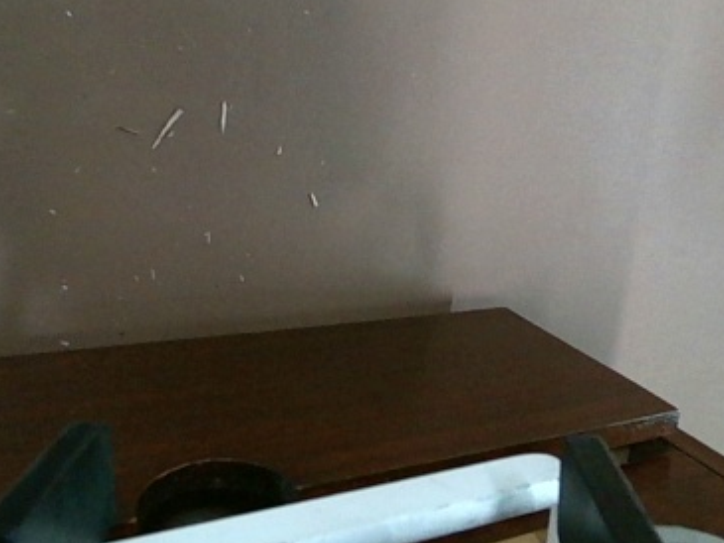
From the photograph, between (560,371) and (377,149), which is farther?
(377,149)

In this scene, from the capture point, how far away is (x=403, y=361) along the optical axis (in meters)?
0.28

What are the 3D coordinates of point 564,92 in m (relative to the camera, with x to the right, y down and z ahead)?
(0.092, -0.082, 0.346)

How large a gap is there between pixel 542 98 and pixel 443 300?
101 mm

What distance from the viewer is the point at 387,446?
0.727ft

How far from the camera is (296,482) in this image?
0.20m

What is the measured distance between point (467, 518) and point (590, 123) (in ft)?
0.78

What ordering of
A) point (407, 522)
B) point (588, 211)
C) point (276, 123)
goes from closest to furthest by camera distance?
1. point (407, 522)
2. point (276, 123)
3. point (588, 211)

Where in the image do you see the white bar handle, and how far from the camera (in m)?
(316, 532), 0.156 m

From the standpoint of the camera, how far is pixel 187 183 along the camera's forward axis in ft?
0.93

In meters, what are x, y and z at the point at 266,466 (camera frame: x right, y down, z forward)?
(-0.025, 0.051, 0.205)

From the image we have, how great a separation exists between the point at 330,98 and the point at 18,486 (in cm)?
20.1

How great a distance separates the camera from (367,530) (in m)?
0.16

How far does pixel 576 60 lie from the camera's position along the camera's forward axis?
34.4cm

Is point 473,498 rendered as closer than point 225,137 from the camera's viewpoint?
Yes

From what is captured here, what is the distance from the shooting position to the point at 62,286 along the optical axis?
0.27 metres

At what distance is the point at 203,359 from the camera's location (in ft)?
0.88

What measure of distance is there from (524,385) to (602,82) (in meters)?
0.16
